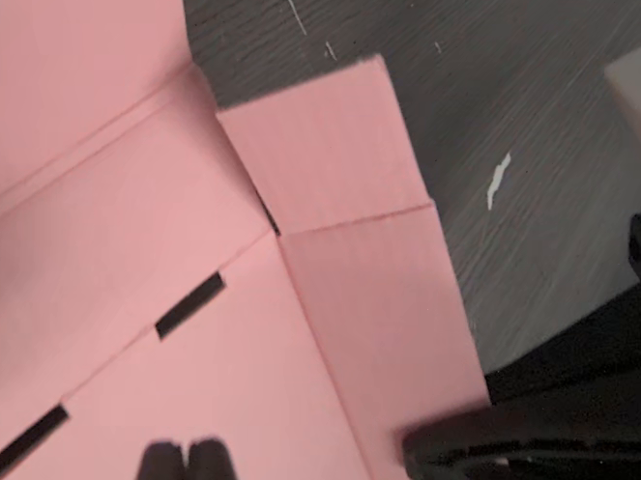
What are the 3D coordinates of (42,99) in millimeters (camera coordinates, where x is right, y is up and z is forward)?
(-51, 24, 111)

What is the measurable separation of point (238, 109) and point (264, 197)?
0.02 meters

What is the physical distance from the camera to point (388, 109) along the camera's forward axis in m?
0.14

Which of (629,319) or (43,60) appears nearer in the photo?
(43,60)

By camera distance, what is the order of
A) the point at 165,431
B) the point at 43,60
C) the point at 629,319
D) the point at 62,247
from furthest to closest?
the point at 629,319 → the point at 165,431 → the point at 62,247 → the point at 43,60

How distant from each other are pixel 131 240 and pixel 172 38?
0.142ft

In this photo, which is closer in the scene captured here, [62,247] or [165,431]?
[62,247]

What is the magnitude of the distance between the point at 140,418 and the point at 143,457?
6.7cm

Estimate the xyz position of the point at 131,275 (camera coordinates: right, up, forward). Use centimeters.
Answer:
(-4.3, -0.7, 14.5)

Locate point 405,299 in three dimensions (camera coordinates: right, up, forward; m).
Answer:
(0.019, -0.012, 0.174)

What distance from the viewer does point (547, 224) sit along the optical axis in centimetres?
37.8

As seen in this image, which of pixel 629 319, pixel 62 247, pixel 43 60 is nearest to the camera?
pixel 43 60

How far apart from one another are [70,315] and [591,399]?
0.416 ft

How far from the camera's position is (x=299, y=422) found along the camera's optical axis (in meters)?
0.19

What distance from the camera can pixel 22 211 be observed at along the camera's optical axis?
0.12 m

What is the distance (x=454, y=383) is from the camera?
0.19 m

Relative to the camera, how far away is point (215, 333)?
0.16m

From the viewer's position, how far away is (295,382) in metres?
0.18

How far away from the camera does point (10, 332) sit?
0.422ft

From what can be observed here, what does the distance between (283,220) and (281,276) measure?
0.051ft

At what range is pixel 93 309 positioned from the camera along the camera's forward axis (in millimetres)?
140

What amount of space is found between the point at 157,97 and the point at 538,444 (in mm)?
126
